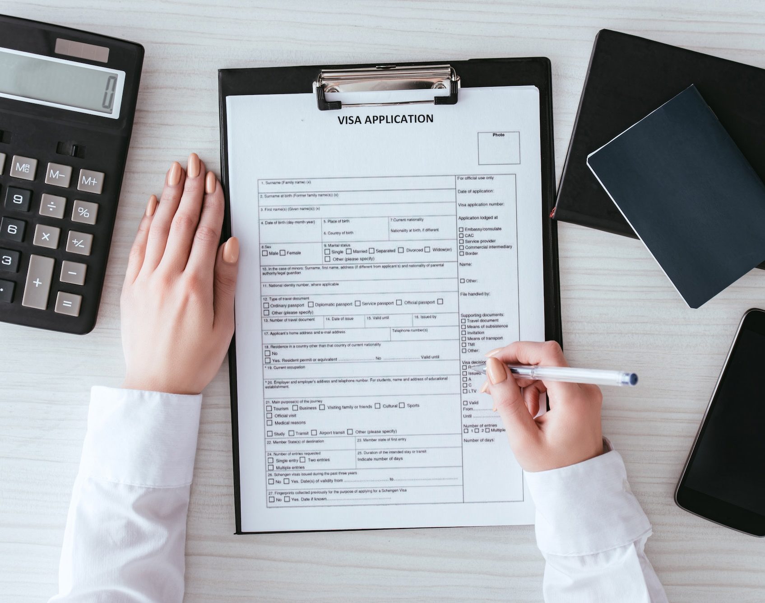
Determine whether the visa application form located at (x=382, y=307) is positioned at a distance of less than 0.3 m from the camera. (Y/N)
N

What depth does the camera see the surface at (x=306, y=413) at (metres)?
About 0.522 m

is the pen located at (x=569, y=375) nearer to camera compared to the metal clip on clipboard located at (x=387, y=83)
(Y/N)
Y

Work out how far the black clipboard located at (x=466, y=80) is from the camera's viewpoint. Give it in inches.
About 20.3 in

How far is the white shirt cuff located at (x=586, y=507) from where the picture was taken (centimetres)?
About 48.7 cm

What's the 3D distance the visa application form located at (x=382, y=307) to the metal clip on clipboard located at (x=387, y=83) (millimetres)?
About 154 mm

